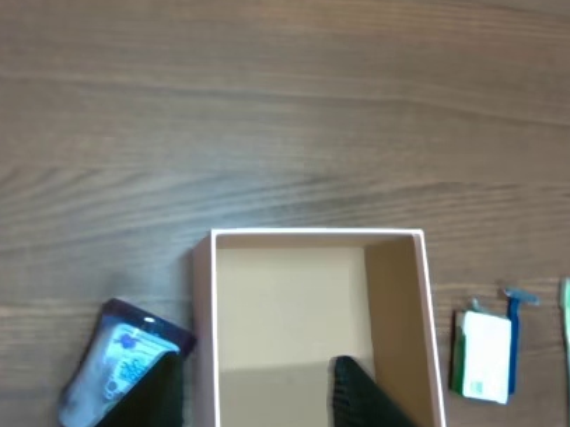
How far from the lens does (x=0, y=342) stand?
36.6 cm

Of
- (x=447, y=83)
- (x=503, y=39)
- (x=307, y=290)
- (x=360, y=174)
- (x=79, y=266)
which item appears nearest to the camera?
(x=79, y=266)

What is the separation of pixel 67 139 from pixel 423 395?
394 millimetres

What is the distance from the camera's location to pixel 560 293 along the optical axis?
0.575 metres

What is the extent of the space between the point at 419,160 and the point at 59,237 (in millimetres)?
399

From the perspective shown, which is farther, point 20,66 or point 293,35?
point 293,35

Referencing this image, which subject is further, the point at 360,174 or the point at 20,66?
the point at 360,174

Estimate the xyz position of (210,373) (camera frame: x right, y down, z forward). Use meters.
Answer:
(-0.054, 0.116, 0.329)

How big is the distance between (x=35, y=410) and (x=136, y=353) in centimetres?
9.9

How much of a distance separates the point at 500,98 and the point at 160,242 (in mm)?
476

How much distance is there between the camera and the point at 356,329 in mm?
474

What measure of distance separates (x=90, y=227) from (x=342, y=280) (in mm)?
256

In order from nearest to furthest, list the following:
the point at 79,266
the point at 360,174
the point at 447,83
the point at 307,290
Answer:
the point at 79,266 → the point at 307,290 → the point at 360,174 → the point at 447,83

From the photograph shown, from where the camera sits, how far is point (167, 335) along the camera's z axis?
0.386m

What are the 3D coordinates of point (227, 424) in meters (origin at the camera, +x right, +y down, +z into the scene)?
(-0.053, 0.194, 0.414)

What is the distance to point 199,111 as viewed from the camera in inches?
18.37

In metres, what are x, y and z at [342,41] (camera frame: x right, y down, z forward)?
(0.068, -0.205, 0.544)

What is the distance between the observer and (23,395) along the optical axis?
364 millimetres

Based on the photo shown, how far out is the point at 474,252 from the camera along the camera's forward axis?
54.4 centimetres

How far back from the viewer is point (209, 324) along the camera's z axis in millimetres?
341

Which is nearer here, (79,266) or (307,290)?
(79,266)

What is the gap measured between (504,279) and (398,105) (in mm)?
242

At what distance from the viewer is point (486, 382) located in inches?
18.96
